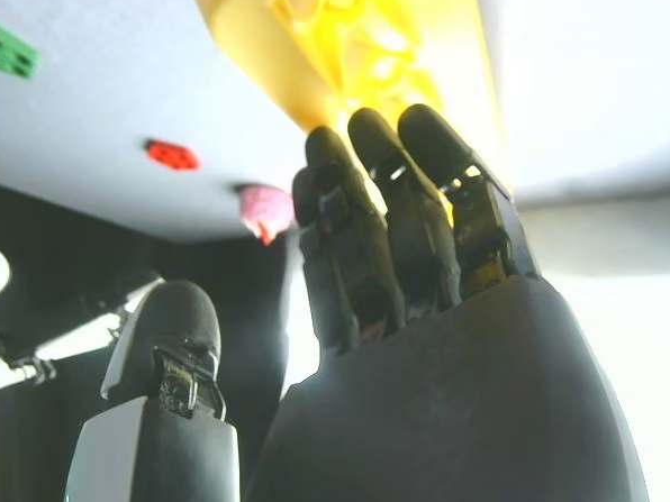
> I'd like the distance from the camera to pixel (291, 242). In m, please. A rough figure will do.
It's about 0.68 metres away.
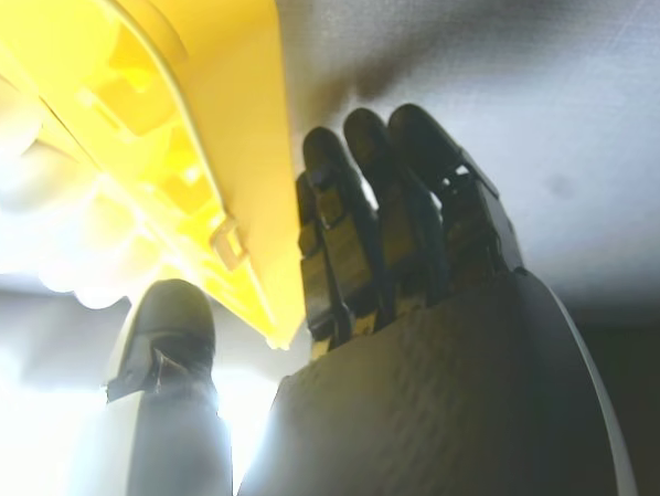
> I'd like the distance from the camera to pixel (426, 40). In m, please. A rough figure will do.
It's about 0.14 metres away.
